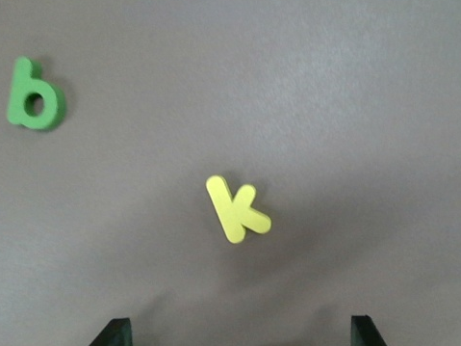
[request] Is the small green foam letter seen at x=30, y=87 right of the gripper or left of it?
Options: right | left
[reply] left
[request] How far must the end effector move forward until its tips are level with the small green foam letter seen at x=30, y=87?
Options: 1.9 inches | 1.0 inches
[reply] 1.0 inches
